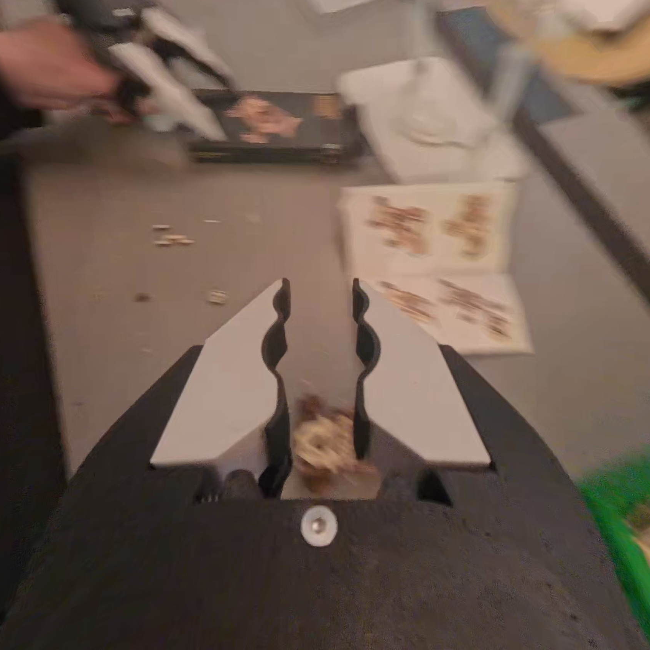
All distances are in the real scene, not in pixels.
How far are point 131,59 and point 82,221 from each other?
16.0cm

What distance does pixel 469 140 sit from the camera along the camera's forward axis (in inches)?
14.94

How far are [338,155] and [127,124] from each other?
0.257 meters

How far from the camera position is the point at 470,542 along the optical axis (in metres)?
0.049

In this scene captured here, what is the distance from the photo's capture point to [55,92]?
11.30 inches

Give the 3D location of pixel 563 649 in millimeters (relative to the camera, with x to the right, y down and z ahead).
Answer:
(30, 40, 40)

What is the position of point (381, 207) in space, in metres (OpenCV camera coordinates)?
(0.056, -0.118, 0.304)

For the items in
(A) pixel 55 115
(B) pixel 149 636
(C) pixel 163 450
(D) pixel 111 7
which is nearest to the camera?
(B) pixel 149 636

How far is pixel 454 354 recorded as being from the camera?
91 mm

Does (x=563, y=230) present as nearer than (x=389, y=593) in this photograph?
No

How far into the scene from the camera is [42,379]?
10.58 inches

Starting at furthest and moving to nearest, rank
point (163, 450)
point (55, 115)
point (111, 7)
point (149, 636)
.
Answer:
point (55, 115) → point (111, 7) → point (163, 450) → point (149, 636)

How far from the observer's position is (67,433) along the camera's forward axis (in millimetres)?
257

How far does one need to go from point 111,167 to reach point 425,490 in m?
0.432

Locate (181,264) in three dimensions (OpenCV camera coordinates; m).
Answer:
(-0.146, -0.062, 0.310)

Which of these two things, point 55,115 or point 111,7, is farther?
point 55,115

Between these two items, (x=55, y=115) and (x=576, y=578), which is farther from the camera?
(x=55, y=115)

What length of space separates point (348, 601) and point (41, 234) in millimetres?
414

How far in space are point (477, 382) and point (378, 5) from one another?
645 mm

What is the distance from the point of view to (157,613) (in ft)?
0.138

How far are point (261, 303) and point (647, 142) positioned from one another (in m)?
0.598

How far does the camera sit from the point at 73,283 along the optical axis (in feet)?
0.967

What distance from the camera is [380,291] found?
30.3 cm
